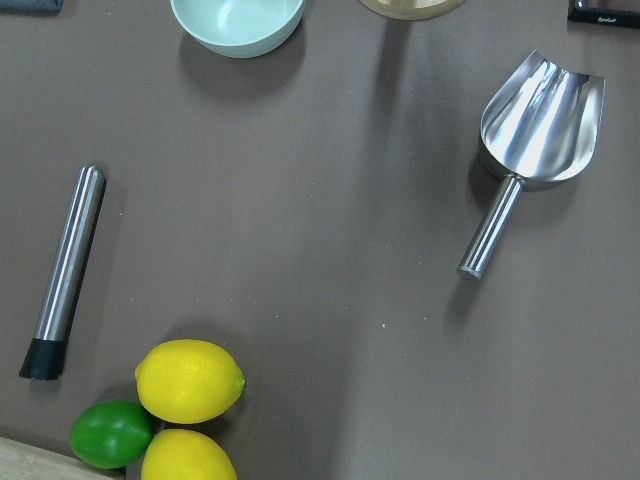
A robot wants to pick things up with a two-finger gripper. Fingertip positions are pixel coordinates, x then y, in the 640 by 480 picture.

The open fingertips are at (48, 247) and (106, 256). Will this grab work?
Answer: Yes

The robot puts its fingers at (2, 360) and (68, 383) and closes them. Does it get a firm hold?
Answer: No

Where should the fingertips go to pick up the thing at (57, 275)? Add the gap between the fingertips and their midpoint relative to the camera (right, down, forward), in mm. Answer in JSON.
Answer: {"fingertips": [[40, 261], [105, 279]], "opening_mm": 72, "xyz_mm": [-242, 31, 449]}

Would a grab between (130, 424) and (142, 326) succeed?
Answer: No

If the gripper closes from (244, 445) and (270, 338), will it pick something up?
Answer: No

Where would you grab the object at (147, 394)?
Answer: [[188, 433], [196, 328]]

